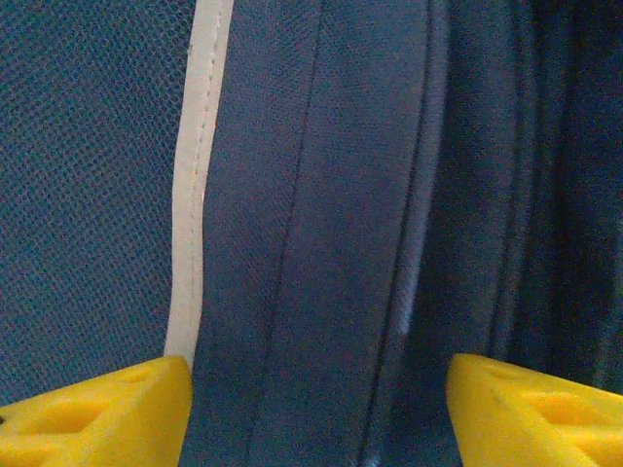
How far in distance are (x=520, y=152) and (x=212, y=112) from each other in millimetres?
78

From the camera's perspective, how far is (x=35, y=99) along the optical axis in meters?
0.106

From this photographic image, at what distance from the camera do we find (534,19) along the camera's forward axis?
0.092 meters

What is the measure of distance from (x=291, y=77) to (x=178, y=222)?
0.159 feet

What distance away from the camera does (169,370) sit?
3.28 inches

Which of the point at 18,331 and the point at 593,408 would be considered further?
the point at 18,331

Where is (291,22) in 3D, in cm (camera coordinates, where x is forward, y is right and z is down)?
(9.5, -0.5, -5.3)

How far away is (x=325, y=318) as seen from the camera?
0.099 m

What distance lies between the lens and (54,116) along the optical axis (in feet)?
0.349

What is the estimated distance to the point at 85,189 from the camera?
0.353ft

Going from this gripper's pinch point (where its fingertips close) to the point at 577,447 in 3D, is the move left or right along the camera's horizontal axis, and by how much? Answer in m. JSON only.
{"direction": "right", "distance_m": 0.038}

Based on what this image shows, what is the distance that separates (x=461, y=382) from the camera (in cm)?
8.5

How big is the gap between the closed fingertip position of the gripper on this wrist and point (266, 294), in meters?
0.024

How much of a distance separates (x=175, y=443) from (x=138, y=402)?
2.3 cm

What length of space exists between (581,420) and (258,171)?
0.085 metres

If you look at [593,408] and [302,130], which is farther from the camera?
[302,130]

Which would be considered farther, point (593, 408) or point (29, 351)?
point (29, 351)

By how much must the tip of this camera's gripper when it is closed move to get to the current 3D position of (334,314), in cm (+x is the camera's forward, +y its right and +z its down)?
(0.5, 0.4, -1.4)

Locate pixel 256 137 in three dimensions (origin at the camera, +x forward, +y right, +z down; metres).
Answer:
(0.100, -0.014, -0.025)

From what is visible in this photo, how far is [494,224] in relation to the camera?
94 millimetres

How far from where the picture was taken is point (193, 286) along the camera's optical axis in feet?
0.344

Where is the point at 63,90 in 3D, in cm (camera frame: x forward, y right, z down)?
(10.6, -6.9, -4.0)

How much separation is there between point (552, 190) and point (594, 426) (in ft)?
0.185
